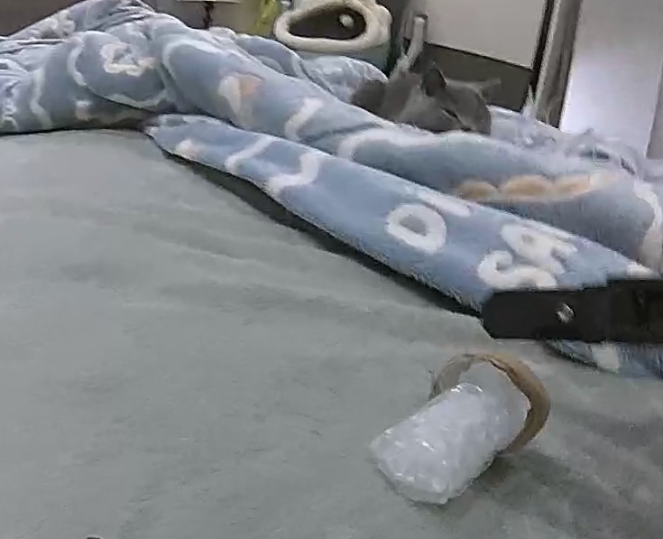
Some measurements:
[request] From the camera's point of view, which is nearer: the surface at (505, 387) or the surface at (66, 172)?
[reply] surface at (505, 387)
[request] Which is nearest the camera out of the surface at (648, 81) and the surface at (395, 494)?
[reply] surface at (395, 494)
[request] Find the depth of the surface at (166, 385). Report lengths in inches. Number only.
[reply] 9.8
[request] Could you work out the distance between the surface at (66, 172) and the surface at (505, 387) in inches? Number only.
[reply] 20.6
